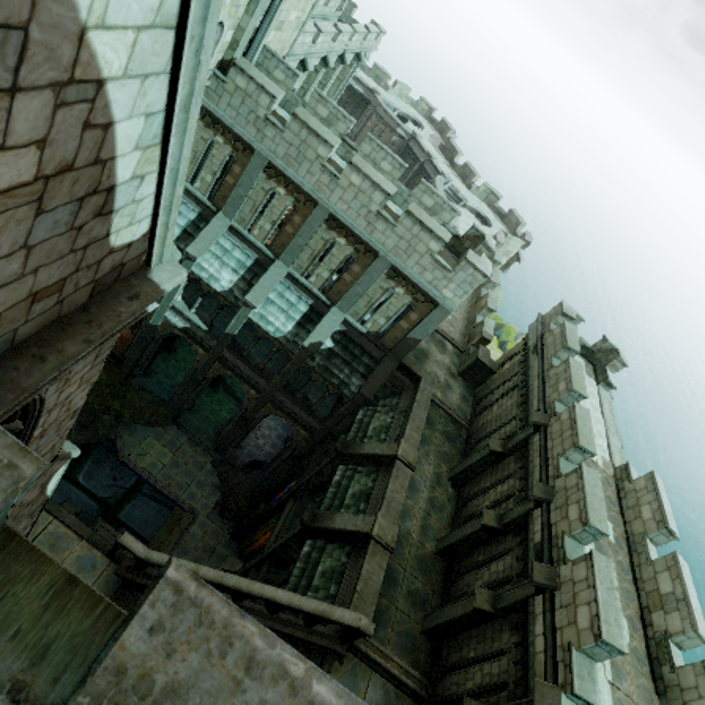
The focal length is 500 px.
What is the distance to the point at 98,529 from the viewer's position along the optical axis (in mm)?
21833

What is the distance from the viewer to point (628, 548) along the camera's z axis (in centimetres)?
1649

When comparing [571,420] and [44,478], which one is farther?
[571,420]

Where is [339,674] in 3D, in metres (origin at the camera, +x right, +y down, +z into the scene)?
(-0.36, 8.42, 13.85)

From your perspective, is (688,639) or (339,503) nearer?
(688,639)

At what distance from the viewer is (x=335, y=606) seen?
45.4ft

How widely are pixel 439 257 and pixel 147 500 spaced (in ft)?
57.3

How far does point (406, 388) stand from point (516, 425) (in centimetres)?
510

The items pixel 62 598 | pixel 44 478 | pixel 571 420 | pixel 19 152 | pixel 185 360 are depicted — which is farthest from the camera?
pixel 185 360

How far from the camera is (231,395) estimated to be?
3006cm

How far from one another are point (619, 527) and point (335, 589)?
367 inches

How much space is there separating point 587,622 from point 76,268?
12.6 m

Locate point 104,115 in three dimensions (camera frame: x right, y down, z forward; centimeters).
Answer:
(-158, -151, 308)

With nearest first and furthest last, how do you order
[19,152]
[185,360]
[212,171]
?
[19,152] → [212,171] → [185,360]

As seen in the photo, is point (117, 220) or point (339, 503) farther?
point (339, 503)

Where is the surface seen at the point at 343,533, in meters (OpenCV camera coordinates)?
(-0.33, 5.77, 16.60)

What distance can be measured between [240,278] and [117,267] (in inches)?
681

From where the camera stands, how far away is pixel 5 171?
8.77 feet

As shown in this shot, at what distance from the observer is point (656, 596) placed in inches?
582

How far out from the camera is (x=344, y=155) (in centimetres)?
2193

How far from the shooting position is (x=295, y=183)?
1978 cm

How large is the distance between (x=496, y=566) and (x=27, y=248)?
624 inches

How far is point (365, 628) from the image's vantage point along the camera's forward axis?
44.2 ft
